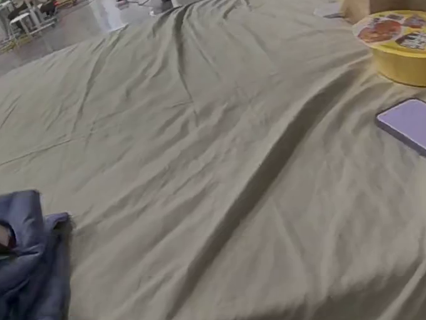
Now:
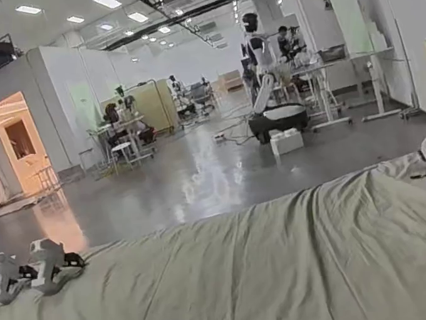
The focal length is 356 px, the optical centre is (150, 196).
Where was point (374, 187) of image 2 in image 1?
out of view
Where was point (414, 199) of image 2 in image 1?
out of view
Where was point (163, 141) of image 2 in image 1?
[66, 12]
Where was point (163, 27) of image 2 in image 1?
out of view
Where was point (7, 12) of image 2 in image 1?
out of view
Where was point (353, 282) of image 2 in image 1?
[211, 54]
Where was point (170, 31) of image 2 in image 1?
out of view
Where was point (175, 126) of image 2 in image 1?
out of view
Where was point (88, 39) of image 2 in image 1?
out of view
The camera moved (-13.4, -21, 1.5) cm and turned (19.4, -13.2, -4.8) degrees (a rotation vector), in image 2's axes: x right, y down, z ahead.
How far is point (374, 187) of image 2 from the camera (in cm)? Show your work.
Same point in image 1: out of view, so can't triangulate
Depth by eye ≈ 98.5 cm
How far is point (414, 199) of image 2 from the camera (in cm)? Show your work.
Same point in image 1: out of view, so can't triangulate
Depth by eye ≈ 80.3 cm
